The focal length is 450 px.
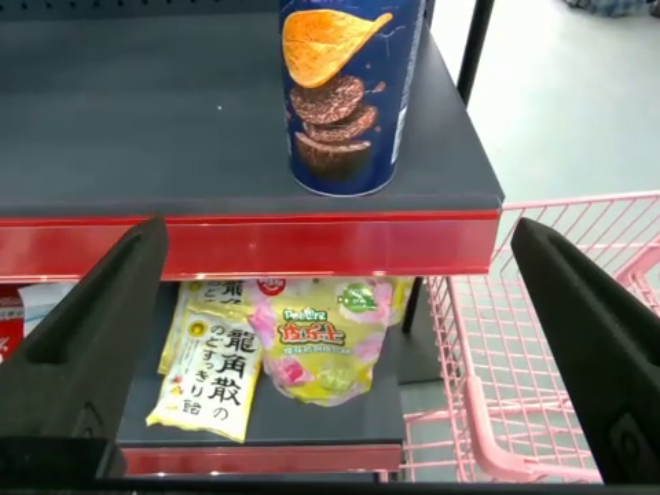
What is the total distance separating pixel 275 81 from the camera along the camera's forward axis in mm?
369

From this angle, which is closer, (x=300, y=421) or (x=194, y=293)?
(x=300, y=421)

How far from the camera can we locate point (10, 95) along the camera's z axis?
359mm

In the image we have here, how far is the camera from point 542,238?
0.12 metres

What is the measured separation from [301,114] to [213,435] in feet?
1.59

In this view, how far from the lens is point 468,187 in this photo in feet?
0.90

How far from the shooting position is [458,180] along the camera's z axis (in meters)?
0.28

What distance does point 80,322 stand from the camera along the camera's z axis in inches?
3.32

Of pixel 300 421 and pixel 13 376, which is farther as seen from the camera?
pixel 300 421

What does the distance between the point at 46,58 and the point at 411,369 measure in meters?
1.01

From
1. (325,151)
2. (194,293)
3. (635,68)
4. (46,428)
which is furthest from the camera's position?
(635,68)

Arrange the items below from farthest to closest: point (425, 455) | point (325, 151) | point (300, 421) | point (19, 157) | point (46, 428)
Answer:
point (425, 455) → point (300, 421) → point (19, 157) → point (325, 151) → point (46, 428)

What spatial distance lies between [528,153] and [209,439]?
1.76 metres

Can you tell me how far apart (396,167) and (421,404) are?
3.163 ft

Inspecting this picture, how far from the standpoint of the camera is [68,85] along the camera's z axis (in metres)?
0.37

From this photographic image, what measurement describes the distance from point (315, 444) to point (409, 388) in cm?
61.7

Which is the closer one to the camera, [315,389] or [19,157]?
[19,157]

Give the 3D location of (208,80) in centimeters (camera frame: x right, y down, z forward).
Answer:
(-10.1, -13.8, 37.3)

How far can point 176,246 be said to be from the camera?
0.26 meters

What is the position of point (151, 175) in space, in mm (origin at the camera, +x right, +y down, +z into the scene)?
(-112, -45, 280)

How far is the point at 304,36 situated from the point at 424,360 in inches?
42.33

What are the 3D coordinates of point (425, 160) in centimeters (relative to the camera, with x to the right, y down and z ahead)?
(5.9, -5.5, 29.2)

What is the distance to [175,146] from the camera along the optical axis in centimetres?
30.4
